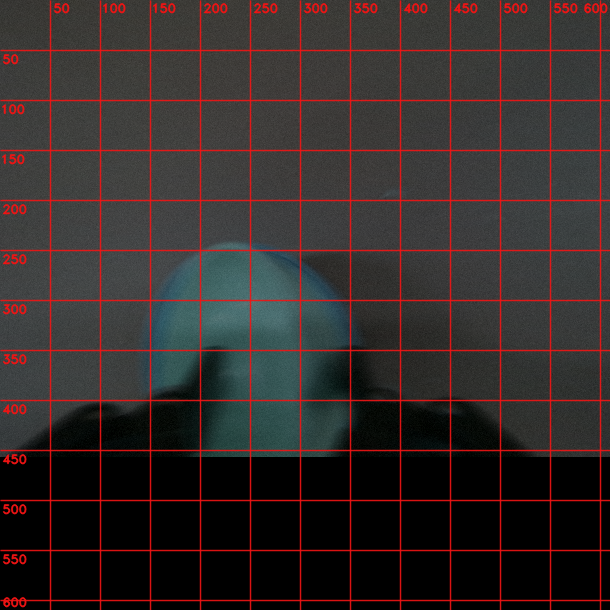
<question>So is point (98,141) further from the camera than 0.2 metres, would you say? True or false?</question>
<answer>true</answer>
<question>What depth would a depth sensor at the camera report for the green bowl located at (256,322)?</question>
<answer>Looks like 0.194 metres.</answer>
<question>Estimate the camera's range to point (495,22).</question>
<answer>Roughly 0.215 metres from the viewpoint.</answer>
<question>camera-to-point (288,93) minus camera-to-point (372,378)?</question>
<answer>Roughly 0.046 metres farther from the camera.</answer>
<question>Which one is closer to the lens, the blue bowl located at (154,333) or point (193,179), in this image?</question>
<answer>Pretty sure it's the blue bowl located at (154,333).</answer>
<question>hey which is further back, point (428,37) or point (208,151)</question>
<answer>Point (208,151), I'd say.</answer>
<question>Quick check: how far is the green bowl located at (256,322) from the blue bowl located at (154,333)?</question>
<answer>About 0.061 metres apart.</answer>
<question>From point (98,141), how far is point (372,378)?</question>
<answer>About 0.298 metres, straight-line.</answer>
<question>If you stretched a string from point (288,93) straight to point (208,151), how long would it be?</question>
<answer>It comes to 0.074 metres.</answer>
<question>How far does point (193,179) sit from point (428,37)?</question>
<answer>Estimated: 0.188 metres.</answer>
